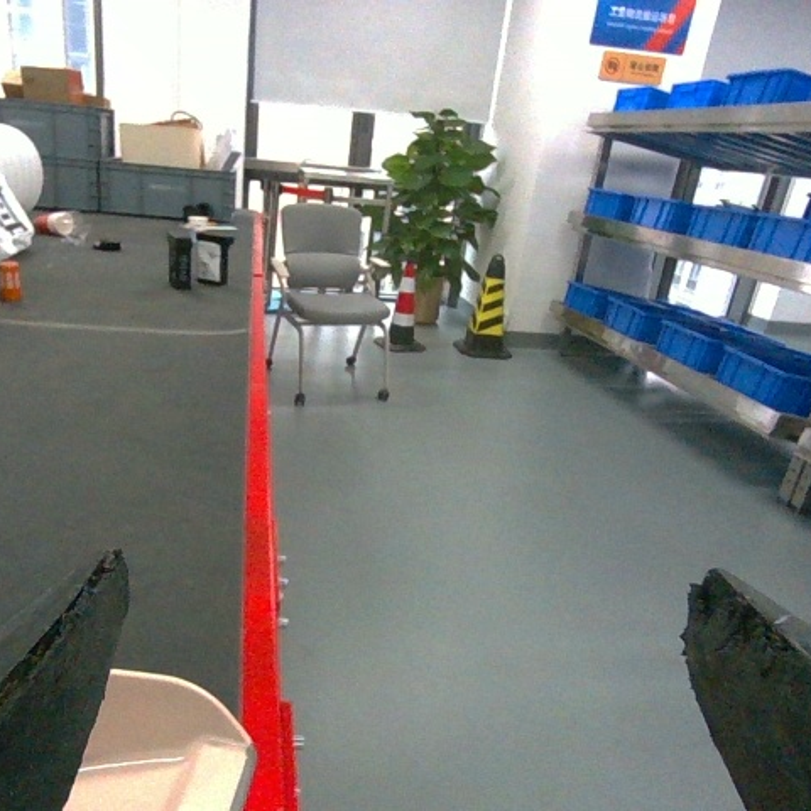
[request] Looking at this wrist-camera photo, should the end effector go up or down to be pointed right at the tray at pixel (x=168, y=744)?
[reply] Down
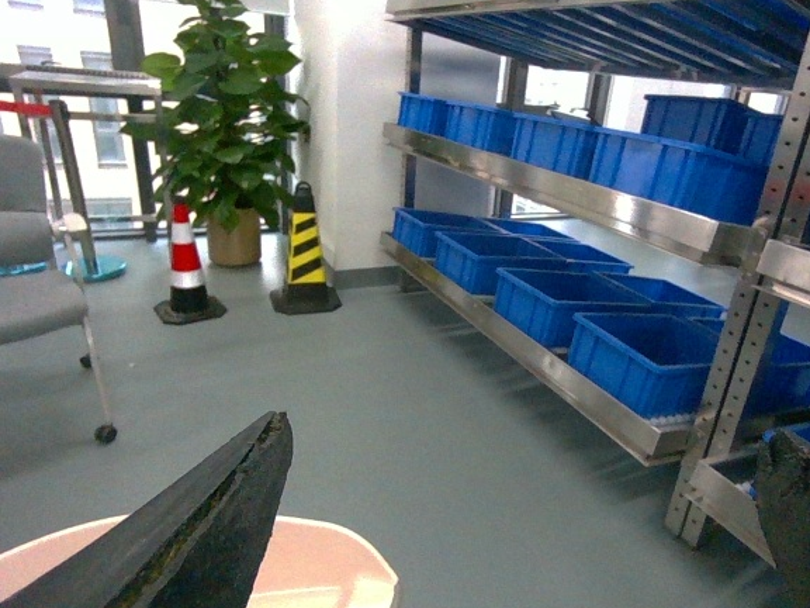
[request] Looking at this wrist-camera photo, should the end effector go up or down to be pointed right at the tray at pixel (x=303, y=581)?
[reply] Down
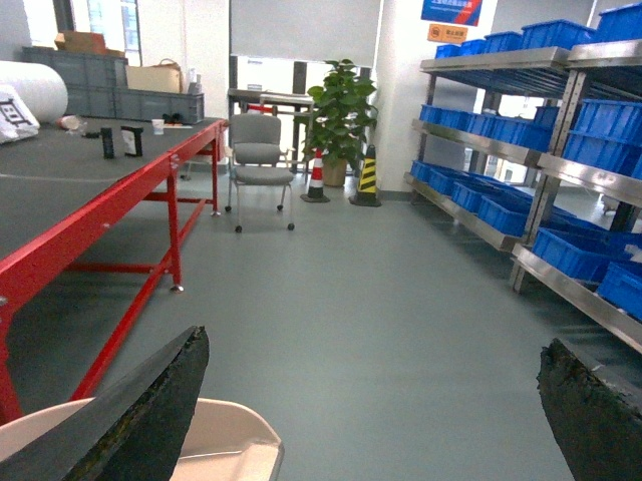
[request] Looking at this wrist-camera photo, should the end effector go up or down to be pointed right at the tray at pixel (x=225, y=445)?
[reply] Down
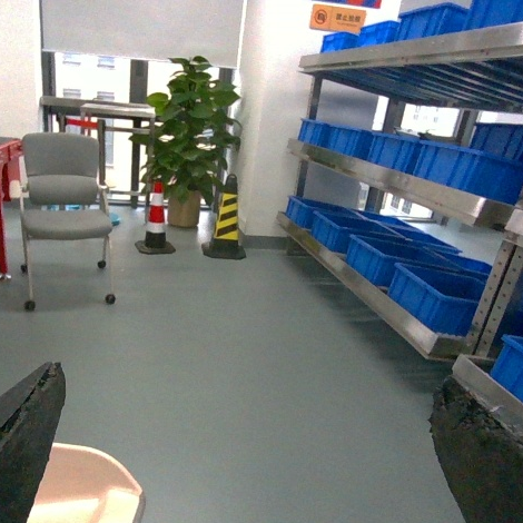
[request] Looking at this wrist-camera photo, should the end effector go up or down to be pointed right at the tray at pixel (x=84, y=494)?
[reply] Down
